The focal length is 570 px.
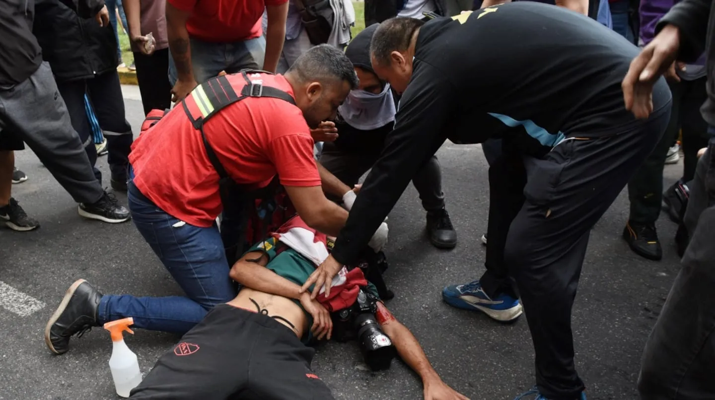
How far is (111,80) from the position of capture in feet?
11.4

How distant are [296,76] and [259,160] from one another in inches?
14.8

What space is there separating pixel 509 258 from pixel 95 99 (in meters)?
2.75

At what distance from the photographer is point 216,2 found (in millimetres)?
2836

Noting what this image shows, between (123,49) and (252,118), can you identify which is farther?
(123,49)

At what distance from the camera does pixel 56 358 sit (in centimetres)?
229

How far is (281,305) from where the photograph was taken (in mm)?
2176

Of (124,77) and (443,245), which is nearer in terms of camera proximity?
(443,245)

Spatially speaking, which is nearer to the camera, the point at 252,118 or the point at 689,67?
the point at 252,118

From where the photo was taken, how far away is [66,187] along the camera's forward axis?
318cm

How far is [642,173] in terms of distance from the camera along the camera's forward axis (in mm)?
2922

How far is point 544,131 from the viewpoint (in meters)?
1.89

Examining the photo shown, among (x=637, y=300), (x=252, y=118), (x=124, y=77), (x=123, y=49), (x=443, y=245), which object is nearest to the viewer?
(x=252, y=118)

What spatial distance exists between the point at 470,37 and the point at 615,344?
4.64 ft

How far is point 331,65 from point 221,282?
1.01 metres

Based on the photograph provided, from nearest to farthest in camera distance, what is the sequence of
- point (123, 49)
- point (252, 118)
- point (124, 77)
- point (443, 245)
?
point (252, 118) → point (443, 245) → point (124, 77) → point (123, 49)

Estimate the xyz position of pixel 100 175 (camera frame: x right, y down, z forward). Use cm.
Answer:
(-164, -16, 361)

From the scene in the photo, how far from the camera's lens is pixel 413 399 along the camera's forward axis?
2.09m

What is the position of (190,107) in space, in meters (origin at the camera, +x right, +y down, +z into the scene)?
(-0.68, -0.38, 2.30)

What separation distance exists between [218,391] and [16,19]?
2124 mm

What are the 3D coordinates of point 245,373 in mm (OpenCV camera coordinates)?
(-363, 565, 1836)

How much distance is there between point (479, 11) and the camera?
78.1 inches

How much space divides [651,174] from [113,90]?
312 cm
